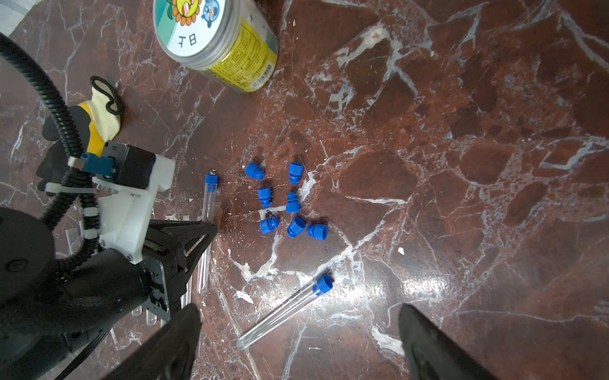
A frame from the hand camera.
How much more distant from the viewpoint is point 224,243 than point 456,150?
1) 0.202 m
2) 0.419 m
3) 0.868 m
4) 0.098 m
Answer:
4
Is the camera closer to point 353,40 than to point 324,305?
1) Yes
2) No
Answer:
1
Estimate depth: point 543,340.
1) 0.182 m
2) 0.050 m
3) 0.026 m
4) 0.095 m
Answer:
1
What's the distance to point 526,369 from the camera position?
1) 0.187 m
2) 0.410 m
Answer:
1
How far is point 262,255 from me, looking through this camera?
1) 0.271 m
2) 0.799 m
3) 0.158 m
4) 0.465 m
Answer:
1
